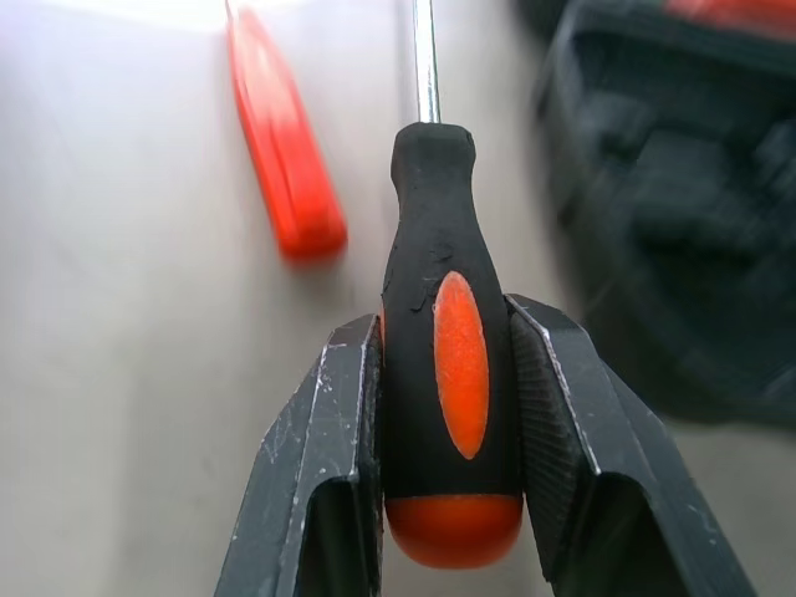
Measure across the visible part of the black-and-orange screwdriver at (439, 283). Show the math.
Actual span ~ 2.1 cm
Edges: (383, 287), (498, 280)
Apparent span = sqrt((498 - 383)**2 + (287 - 280)**2) = 115 px
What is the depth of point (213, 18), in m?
0.17
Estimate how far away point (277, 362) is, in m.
0.11
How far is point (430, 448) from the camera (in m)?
0.07
